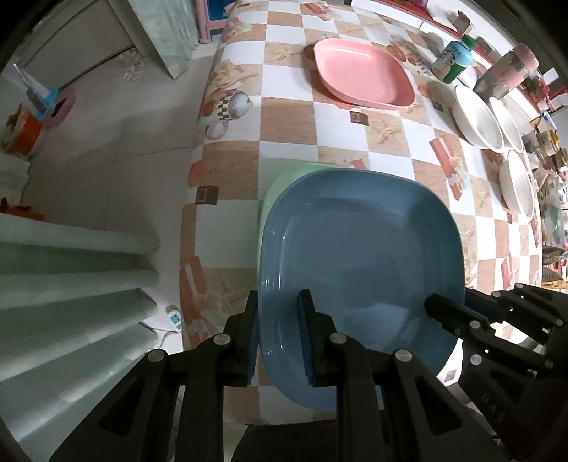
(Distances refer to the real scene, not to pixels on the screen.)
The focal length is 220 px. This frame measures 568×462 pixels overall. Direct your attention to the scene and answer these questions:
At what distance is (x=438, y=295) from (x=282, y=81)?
0.913 ft

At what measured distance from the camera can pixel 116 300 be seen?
0.538m

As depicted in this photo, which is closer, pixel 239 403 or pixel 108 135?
pixel 239 403

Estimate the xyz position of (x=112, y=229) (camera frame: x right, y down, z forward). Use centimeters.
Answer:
(-71.0, -5.4, 73.3)

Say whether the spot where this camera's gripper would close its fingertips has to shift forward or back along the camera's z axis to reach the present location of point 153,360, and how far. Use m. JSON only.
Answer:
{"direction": "back", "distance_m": 0.072}

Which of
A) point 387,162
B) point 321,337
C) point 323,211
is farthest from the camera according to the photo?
point 387,162

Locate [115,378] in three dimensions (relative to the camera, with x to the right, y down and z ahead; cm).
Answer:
(-48.6, 40.5, 41.4)

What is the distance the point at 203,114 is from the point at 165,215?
0.627 meters

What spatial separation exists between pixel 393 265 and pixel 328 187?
0.072 metres

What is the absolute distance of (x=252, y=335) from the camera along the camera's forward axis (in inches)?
3.34

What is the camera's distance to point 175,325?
0.717 m

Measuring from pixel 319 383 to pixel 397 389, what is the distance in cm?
2.7

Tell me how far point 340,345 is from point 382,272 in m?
0.087

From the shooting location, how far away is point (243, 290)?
0.199 m

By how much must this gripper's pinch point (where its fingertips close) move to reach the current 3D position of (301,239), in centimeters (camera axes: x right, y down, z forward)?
(1.4, -3.6, 0.2)

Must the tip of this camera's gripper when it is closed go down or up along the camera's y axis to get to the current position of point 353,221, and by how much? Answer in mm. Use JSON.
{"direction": "up", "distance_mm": 48}

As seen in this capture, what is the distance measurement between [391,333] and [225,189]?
190 mm

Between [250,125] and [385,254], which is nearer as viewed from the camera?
[385,254]

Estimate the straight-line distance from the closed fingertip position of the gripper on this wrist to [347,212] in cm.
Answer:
7.1

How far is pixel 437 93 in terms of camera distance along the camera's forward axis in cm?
23.1

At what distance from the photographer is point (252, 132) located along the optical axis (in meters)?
0.209

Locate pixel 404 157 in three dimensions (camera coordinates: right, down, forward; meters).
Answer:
(0.152, -0.103, 0.219)

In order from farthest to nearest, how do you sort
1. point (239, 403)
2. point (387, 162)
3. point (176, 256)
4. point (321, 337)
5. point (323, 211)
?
point (176, 256) > point (387, 162) > point (239, 403) > point (323, 211) > point (321, 337)

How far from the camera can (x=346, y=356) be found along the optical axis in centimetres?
6.3

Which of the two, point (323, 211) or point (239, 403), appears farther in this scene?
point (239, 403)

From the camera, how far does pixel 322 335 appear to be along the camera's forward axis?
0.259 ft

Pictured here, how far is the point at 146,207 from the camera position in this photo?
0.741 metres
